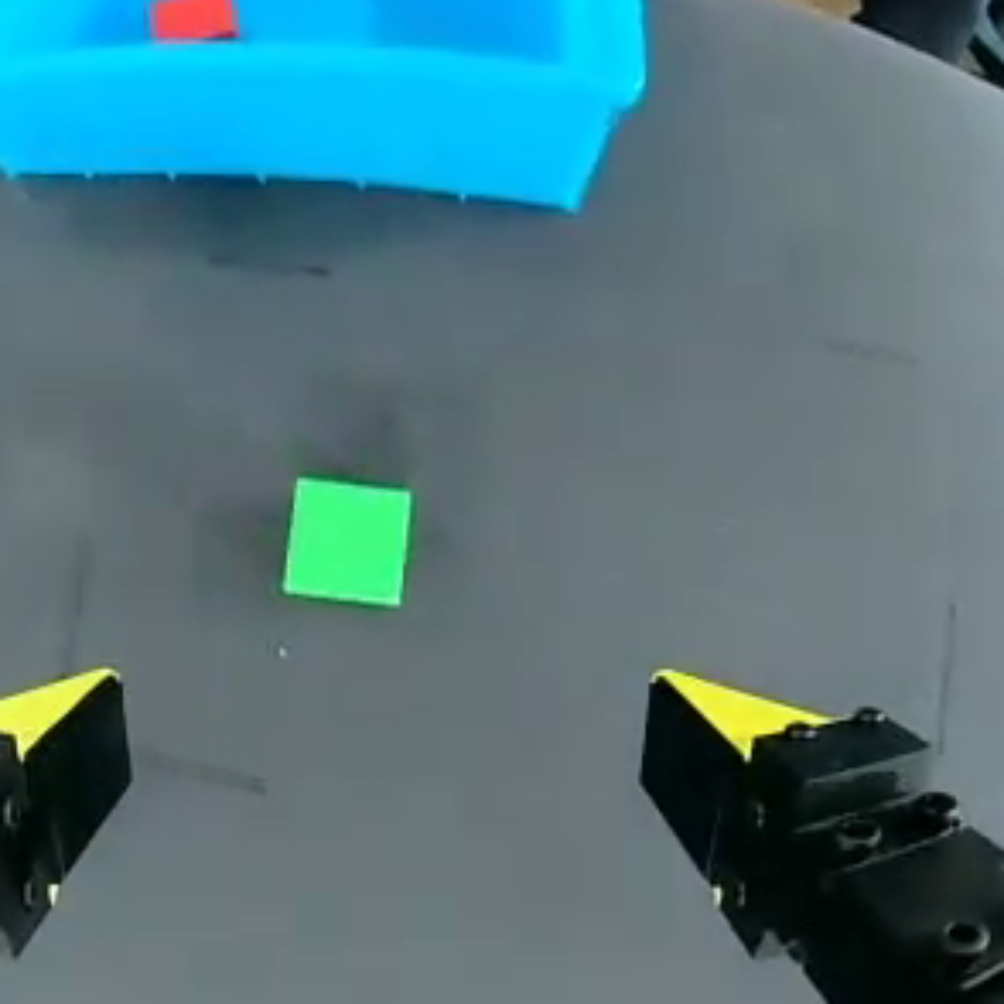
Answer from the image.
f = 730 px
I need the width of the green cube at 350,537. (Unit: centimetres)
3.0 cm
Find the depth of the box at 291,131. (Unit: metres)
0.204 m
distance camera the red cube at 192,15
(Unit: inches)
8.5 in
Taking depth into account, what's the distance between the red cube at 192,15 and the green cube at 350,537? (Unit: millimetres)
190 mm
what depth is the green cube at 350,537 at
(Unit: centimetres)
17.7 cm
